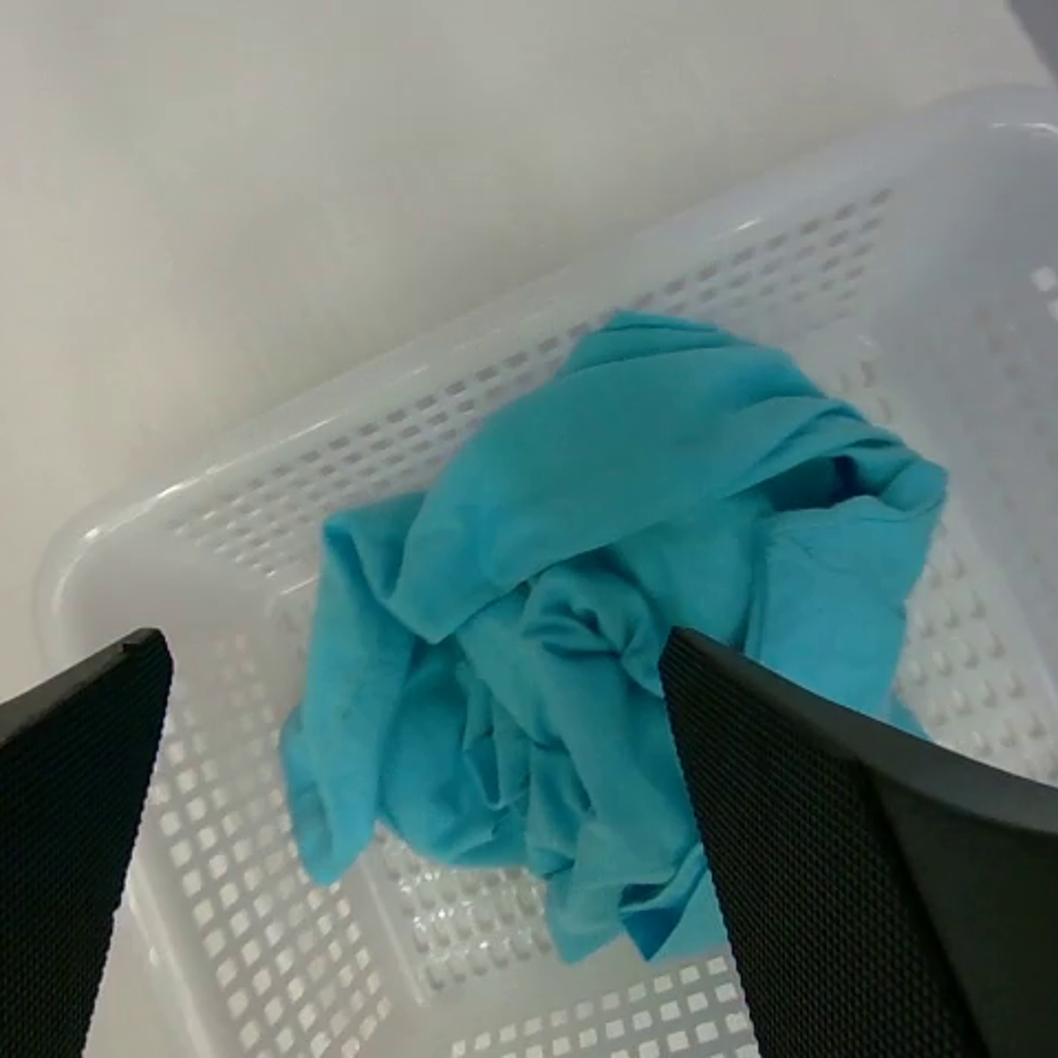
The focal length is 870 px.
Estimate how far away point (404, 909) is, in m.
0.356
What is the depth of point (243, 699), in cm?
34.1
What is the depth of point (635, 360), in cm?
26.3
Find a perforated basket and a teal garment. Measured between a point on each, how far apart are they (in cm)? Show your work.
Perforated basket: pixel (258, 497), depth: about 29.2 cm
Teal garment: pixel (633, 596), depth: about 26.5 cm
Gap in the image plane: about 12.4 cm
Depth gap = 29.2 - 26.5 = 2.7 cm
Total distance = sqrt(gap in the image plane^2 + depth gap^2) = sqrt(12.4^2 + 2.7^2) = 12.7 cm
